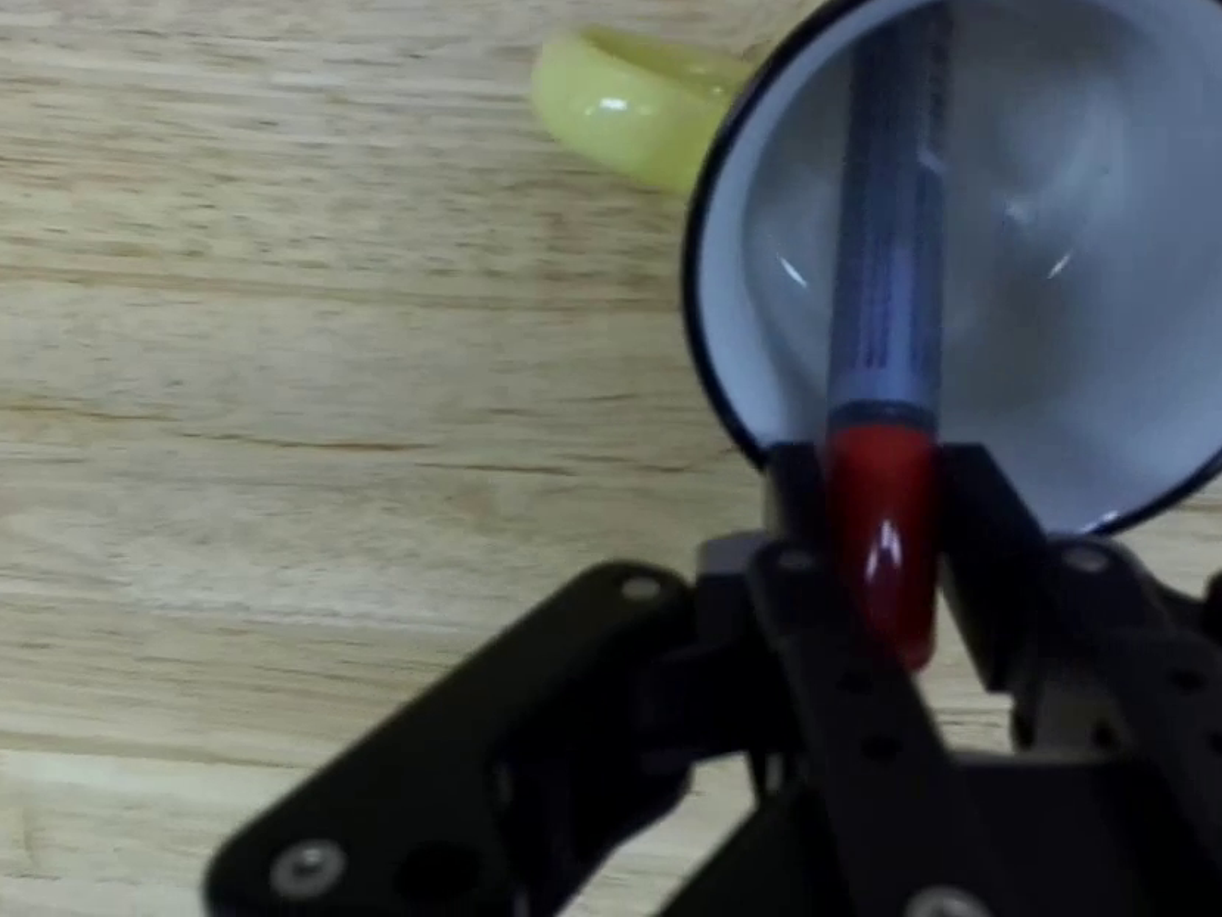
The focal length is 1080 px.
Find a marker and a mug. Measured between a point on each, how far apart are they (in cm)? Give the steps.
Marker: pixel (888, 254), depth ≈ 17.4 cm
Mug: pixel (1216, 328), depth ≈ 17.6 cm
Gap in the image plane ≈ 5.5 cm
Depth gap = 17.6 − 17.4 = 0.2 cm
Straight-line distance = √(gap in the image plane² + depth gap²) = √(5.5² + 0.2²) = 5.5 cm
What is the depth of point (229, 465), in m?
0.276
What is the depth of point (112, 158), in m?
0.246
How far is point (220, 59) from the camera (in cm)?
23.6
